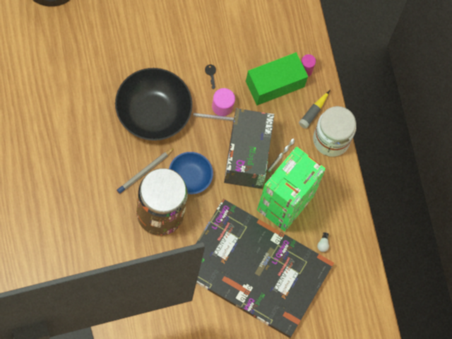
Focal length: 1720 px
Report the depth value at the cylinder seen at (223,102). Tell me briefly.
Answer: Depth: 3.14 m.
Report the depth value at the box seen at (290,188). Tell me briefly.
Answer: Its depth is about 2.98 m.
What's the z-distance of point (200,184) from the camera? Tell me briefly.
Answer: Looks like 3.13 m.
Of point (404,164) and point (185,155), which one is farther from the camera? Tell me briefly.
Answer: My answer is point (404,164).
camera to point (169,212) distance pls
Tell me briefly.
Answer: Close to 2.97 m.
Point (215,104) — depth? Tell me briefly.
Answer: 3.13 m.
